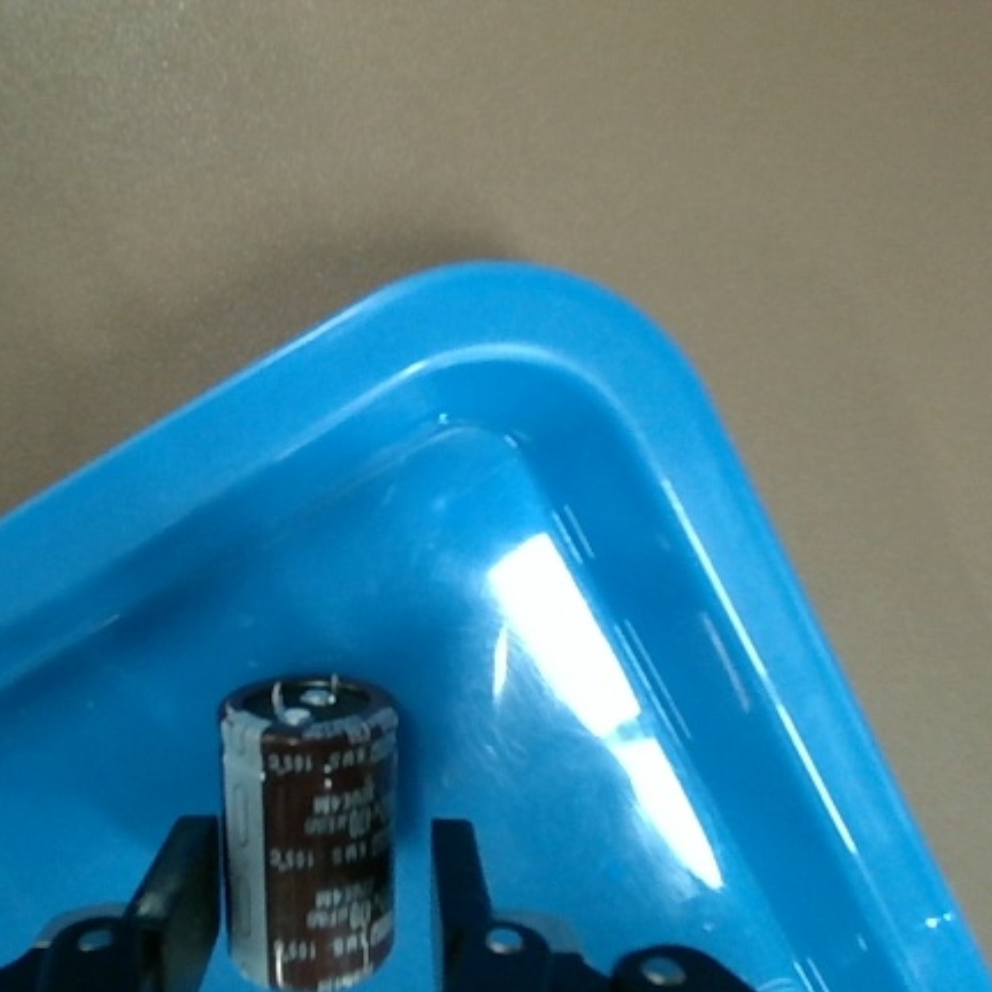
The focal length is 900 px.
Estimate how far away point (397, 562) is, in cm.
16.2
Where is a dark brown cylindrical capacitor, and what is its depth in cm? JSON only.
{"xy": [307, 742], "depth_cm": 14.2}
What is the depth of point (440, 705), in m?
0.168
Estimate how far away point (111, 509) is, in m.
0.128
